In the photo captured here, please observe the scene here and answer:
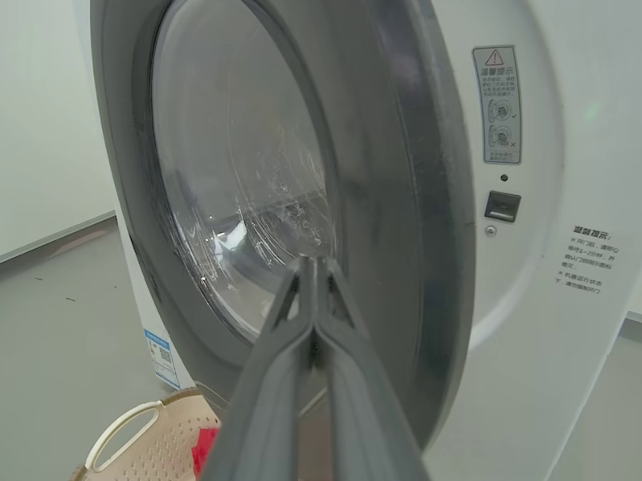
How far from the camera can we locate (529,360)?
0.323 m

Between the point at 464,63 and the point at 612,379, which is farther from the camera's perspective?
the point at 612,379

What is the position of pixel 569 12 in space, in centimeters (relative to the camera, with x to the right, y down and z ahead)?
(14.1, -13.0, 23.4)

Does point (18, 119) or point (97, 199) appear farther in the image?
point (97, 199)

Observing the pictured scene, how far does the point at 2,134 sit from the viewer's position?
86.7cm

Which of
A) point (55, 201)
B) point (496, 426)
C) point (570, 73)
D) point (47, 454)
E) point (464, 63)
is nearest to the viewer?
point (570, 73)

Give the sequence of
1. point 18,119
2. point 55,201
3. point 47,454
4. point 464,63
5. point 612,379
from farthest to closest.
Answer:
point 55,201, point 18,119, point 612,379, point 47,454, point 464,63

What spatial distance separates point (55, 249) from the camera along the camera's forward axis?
1.166 metres

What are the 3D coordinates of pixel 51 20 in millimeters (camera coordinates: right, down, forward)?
(-648, -531, 916)

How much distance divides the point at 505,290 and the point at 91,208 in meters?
1.154

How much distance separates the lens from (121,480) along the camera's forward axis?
16.50 inches

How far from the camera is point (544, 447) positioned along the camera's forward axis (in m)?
0.347

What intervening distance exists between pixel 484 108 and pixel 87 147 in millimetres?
1112

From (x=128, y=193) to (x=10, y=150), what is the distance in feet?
2.294

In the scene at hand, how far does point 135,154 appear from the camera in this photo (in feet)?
1.362

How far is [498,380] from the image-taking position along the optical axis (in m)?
0.343

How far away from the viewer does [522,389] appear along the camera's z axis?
0.335 m

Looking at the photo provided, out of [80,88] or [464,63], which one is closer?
[464,63]

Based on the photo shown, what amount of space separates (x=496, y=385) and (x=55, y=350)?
82.5 cm

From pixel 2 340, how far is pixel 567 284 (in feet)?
3.330

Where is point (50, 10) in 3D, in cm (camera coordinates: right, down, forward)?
(-64.7, -55.0, 90.9)

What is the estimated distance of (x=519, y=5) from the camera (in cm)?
25.6

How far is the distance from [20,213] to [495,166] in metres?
1.090
